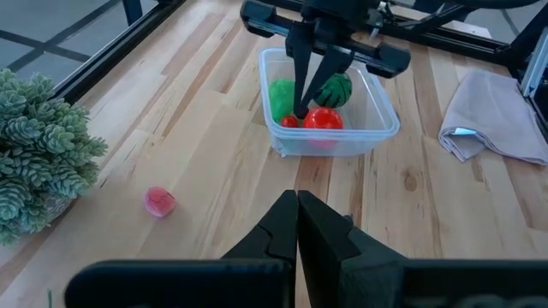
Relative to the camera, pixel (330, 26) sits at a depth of 29.1 cm.
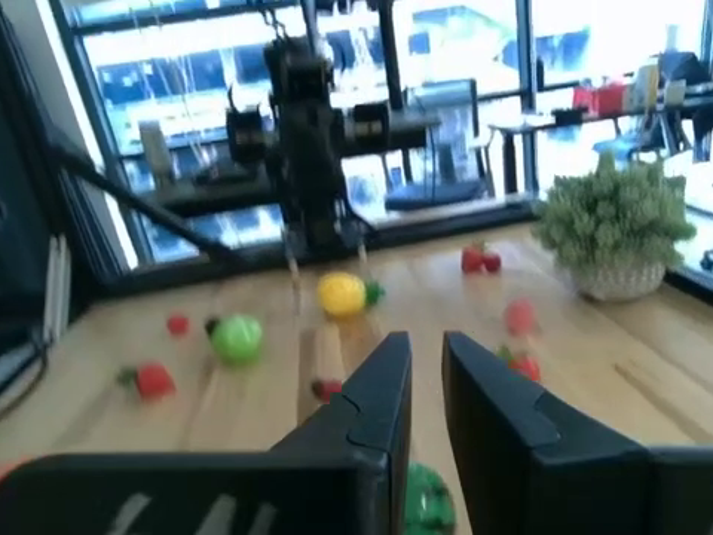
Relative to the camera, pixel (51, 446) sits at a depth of 42.8 cm.
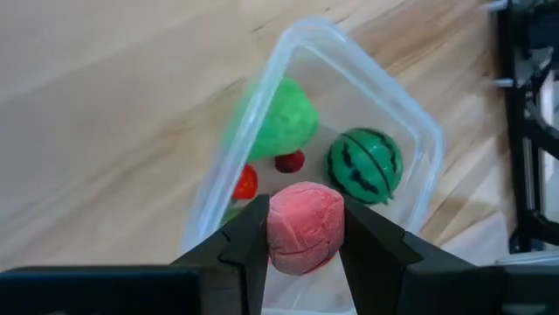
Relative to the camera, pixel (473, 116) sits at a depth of 37.9 cm.
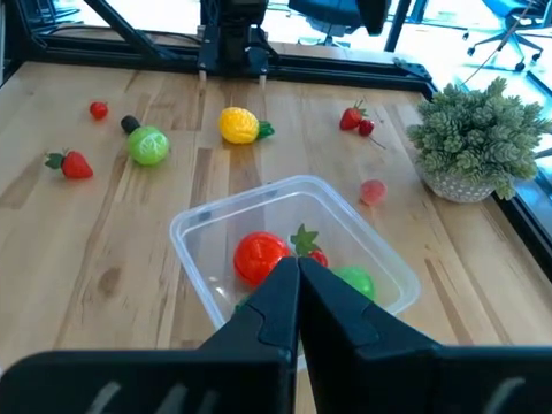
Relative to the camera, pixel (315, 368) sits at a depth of 8.3 cm.
